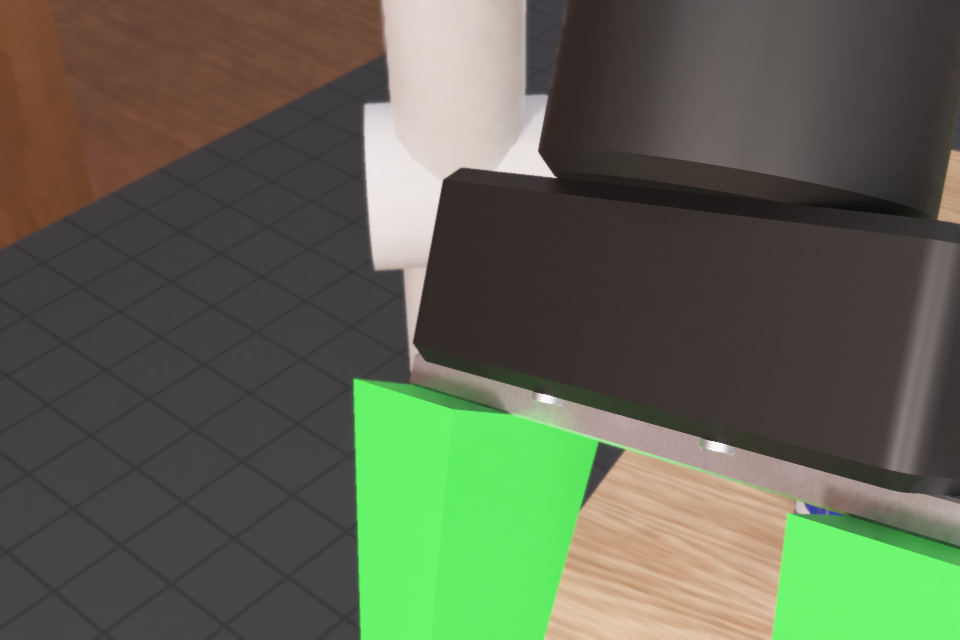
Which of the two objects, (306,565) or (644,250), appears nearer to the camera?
(644,250)

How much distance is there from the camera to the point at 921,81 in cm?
19.3

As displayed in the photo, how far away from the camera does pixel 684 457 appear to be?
8.33 inches

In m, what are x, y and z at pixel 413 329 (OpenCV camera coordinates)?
(-0.024, 0.003, 0.518)

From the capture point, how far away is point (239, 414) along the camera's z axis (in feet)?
2.046

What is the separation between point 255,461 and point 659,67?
434 mm

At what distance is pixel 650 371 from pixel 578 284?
20 millimetres

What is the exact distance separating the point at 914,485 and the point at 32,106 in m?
1.365

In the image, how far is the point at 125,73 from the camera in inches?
101.68

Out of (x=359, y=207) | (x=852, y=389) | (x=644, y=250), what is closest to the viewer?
(x=852, y=389)

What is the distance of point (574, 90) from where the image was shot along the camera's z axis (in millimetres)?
204

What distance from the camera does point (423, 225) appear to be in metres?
0.469

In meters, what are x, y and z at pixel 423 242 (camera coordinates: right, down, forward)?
(-0.019, -0.025, 0.474)

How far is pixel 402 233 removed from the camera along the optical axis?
1.542ft

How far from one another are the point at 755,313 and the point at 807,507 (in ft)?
1.211

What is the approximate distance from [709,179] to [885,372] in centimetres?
3.5

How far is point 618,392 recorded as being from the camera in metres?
0.206

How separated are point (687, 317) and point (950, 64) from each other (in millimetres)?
50

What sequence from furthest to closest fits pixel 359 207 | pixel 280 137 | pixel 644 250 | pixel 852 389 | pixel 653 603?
pixel 280 137, pixel 359 207, pixel 653 603, pixel 644 250, pixel 852 389

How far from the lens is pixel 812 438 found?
0.592ft

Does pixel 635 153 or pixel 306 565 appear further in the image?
pixel 306 565

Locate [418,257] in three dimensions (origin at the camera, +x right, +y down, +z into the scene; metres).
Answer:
(-0.020, -0.021, 0.479)

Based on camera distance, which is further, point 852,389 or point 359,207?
point 359,207
